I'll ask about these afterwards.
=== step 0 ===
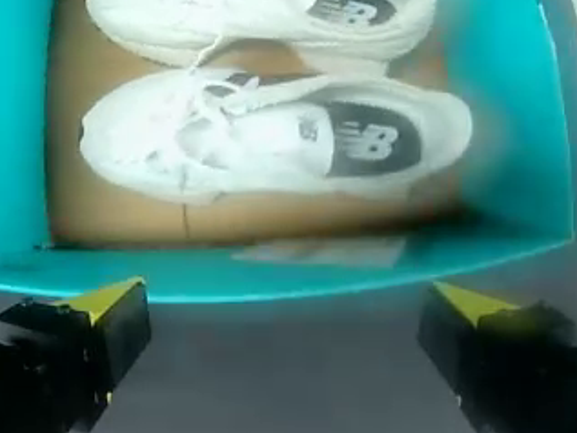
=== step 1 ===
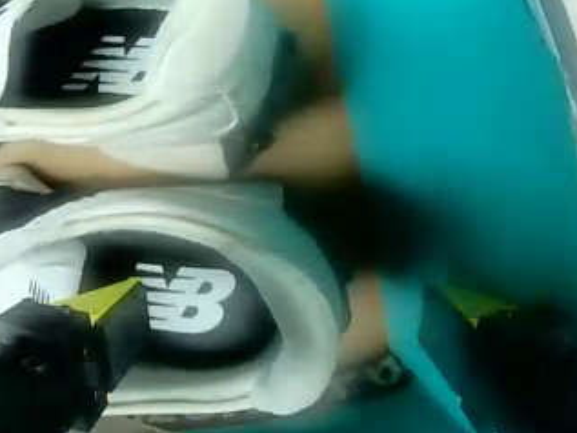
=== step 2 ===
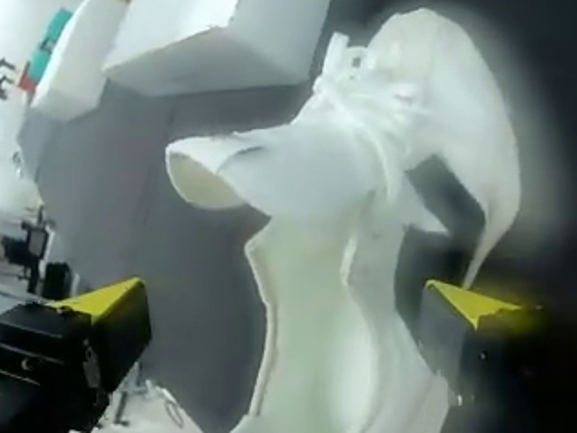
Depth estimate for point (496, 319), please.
approx. 0.077 metres

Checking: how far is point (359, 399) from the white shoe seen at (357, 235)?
approx. 0.080 metres

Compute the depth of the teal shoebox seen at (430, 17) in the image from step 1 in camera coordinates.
approx. 0.097 metres

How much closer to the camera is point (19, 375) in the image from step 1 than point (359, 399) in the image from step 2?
0.105 metres

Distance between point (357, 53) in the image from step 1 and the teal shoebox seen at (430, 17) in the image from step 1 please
approx. 0.071 metres

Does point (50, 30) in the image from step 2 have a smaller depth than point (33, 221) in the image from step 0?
no

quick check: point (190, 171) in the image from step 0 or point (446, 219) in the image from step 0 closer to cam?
point (190, 171) in the image from step 0

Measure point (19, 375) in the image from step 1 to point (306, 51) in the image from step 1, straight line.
approx. 0.200 metres

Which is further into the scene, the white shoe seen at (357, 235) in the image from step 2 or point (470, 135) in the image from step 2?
point (470, 135) in the image from step 2

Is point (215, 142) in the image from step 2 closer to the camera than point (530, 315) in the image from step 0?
no

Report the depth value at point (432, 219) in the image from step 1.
approx. 0.133 metres

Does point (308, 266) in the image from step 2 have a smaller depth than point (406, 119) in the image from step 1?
no

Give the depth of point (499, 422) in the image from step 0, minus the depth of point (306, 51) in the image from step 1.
-0.134 metres

